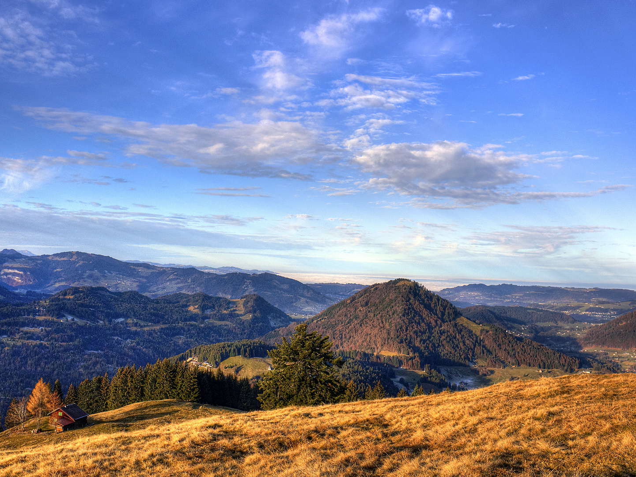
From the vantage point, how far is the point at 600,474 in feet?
54.8

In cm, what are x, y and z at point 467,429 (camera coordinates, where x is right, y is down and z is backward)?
(987, 1329, -2559)

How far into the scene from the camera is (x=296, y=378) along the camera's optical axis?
5644cm

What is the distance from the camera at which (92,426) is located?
5167cm

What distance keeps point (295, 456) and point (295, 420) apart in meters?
11.9

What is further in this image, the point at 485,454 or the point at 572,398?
the point at 572,398

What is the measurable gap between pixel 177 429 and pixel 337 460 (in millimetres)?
17662

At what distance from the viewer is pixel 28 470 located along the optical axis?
18555 millimetres

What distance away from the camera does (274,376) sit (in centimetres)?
5803

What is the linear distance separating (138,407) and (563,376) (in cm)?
7041

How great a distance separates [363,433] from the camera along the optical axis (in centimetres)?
2526

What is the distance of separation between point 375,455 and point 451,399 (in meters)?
25.0

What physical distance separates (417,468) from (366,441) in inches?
252

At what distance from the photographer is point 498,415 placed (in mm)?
30092

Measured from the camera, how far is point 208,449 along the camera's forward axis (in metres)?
21.4

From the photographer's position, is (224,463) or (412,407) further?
(412,407)

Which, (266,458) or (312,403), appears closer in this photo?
(266,458)

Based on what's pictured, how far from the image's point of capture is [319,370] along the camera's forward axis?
57724 millimetres

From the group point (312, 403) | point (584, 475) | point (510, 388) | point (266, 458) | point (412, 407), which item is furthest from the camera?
point (312, 403)

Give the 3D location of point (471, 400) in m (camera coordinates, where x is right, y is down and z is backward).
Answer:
(14.79, 16.50, -37.43)

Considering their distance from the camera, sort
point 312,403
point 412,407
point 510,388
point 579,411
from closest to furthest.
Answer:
point 579,411
point 412,407
point 510,388
point 312,403

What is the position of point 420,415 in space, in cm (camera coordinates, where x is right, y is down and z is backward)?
(817, 1510, -3079)

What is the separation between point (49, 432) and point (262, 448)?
58.3m
